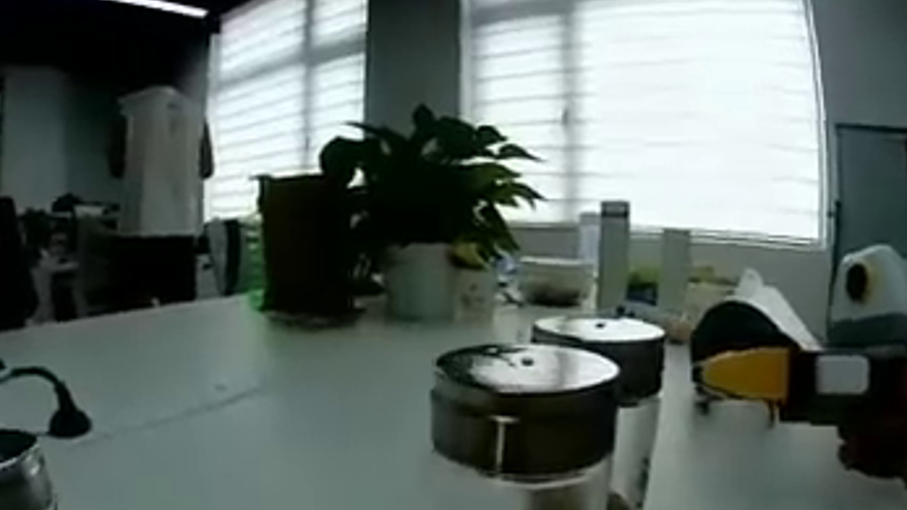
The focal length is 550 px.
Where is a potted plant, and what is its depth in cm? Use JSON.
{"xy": [429, 187], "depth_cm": 89.8}
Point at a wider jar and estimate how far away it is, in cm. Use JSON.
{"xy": [524, 414], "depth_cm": 13.4}
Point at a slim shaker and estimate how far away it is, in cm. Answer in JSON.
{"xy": [633, 343], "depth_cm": 19.0}
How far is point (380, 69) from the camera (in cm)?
297.6
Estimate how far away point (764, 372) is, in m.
0.24
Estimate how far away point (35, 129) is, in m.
3.91
